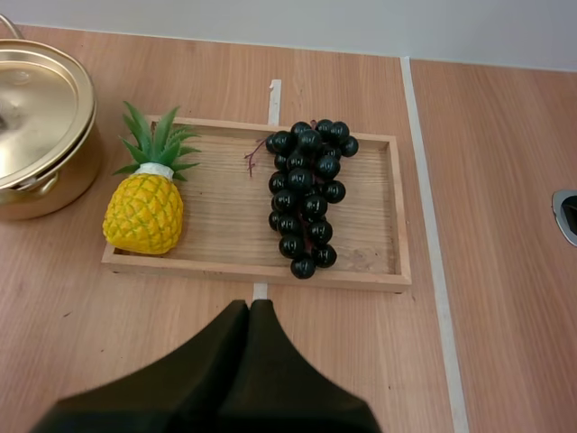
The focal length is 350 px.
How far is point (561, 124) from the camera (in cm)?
42.3
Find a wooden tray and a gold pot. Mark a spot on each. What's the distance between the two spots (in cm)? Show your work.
Wooden tray: at (229, 243), depth ≈ 31.8 cm
Gold pot: at (50, 149), depth ≈ 27.5 cm
Difference across the image ≈ 15.6 cm
Depth difference = 31.8 - 27.5 = 4.3 cm
Total distance = sqrt(difference across the image^2 + depth difference^2) = sqrt(15.6^2 + 4.3^2) = 16.2 cm
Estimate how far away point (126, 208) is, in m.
0.263
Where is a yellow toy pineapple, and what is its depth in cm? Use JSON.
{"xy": [142, 218], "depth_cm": 26.3}
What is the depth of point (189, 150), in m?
0.336
